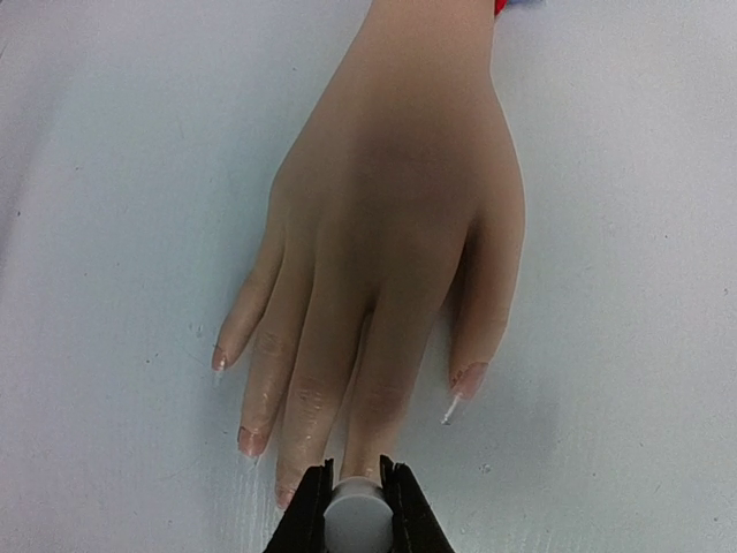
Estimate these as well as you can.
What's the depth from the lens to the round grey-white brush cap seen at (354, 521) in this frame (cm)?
Approximately 7.0 centimetres
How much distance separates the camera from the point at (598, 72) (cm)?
Approximately 14.3 centimetres
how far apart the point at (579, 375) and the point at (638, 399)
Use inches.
Approximately 1.1 inches
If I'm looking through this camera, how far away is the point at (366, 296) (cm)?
Approximately 11.6 centimetres
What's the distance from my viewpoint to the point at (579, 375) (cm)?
Approximately 12.5 centimetres
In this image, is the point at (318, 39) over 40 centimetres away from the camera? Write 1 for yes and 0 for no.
0
